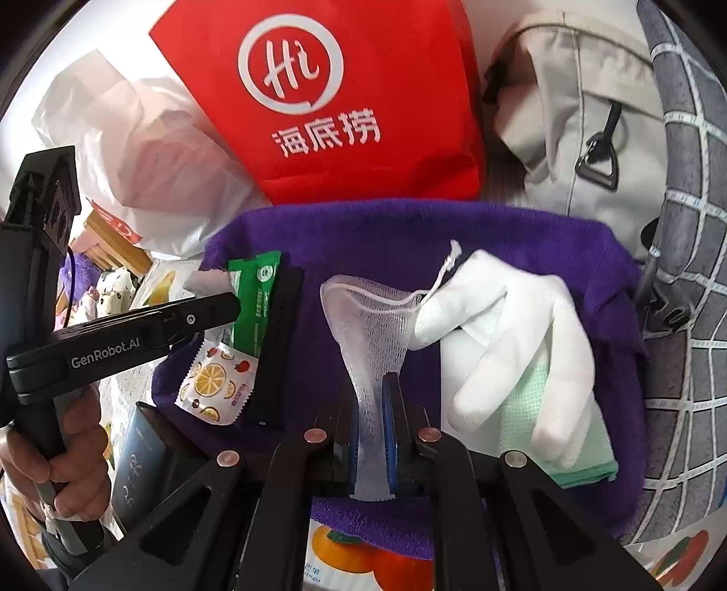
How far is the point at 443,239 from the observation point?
196 mm

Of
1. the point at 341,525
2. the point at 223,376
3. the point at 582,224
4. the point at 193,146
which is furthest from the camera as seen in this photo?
the point at 193,146

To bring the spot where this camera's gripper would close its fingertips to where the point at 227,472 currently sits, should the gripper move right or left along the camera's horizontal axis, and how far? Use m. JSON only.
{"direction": "left", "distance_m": 0.037}

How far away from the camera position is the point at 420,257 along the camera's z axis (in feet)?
0.669

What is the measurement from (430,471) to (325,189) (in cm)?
23.7

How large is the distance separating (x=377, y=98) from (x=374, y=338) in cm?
15.2

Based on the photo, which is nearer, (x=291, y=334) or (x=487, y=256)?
(x=487, y=256)

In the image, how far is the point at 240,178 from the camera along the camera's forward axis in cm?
27.2

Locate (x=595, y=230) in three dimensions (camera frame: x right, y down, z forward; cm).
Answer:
(15.1, -5.3, 13.7)

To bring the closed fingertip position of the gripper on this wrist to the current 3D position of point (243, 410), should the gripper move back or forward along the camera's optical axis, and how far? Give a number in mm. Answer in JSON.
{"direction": "forward", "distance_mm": 43}

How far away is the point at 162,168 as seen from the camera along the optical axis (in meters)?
0.204

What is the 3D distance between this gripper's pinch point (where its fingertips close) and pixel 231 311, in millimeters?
96

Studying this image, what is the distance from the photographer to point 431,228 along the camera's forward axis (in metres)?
0.196

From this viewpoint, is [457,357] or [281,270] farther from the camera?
[281,270]

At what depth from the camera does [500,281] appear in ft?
0.394

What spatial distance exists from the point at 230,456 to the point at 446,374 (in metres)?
0.105

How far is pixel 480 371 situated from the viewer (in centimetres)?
10.8

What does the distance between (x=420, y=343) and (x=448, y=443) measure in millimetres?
71

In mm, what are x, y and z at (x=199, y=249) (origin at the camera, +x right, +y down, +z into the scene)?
(-207, -72, 290)

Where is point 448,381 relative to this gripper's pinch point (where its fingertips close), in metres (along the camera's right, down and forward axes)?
(0.038, 0.000, 0.003)

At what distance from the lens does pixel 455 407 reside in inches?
4.26

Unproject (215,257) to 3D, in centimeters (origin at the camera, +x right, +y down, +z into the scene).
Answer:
(-15.0, -5.1, 23.9)

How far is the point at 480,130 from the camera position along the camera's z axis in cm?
16.3

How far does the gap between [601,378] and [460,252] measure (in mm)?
126

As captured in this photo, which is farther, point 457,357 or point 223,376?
point 223,376

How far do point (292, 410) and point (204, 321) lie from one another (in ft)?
0.271

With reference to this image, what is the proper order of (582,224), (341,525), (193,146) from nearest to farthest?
(341,525)
(582,224)
(193,146)
